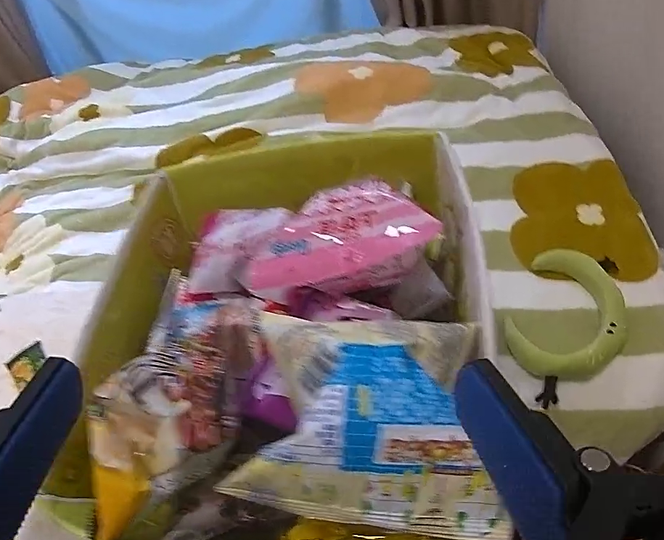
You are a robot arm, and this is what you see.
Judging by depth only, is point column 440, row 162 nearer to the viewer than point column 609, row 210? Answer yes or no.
Yes.
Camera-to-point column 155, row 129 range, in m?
0.959 m.
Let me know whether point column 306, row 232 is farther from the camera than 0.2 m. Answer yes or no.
Yes.
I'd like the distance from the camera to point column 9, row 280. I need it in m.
0.771 m.
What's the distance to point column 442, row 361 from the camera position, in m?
0.180 m.
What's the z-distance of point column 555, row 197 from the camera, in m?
0.658 m.
